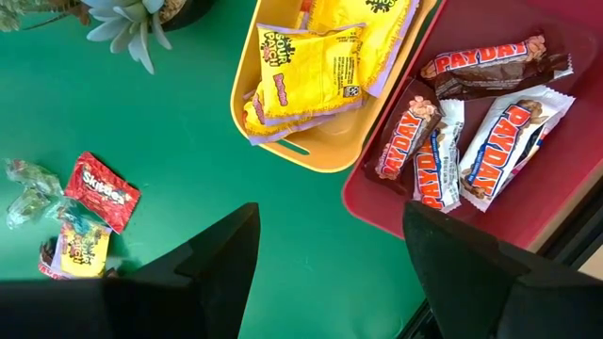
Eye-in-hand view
Q: How far from the camera would you say the red bin at [503, 224] is? I need it in centimeters. Just the number.
A: 22.8
Q: What's the depth of the spot at [282, 252] in this frame? I need it in centimeters. Just the number.
A: 33.1
Q: How far away from the viewer does the spot at [268, 255] sit? I need it in centimeters. Just the number.
A: 33.7
Q: depth from camera for the spot at [114, 164]
I need it in centimeters. Just the number.
A: 35.2
Q: Estimate the distance between the camera and the spot at [238, 288]. I need it in centimeters. Just the number.
A: 8.4
Q: Estimate the distance that separates the red bin at [503, 224] and the spot at [497, 233]. I need it in centimeters. Just the number.
A: 0.8
Q: Depth reading at the spot at [497, 233]? I need it in centimeters. Just the number.
A: 22.9
Q: From where this photo was taken, how far away is the spot at [389, 43]? I need it in centimeters. Just the number.
A: 21.7
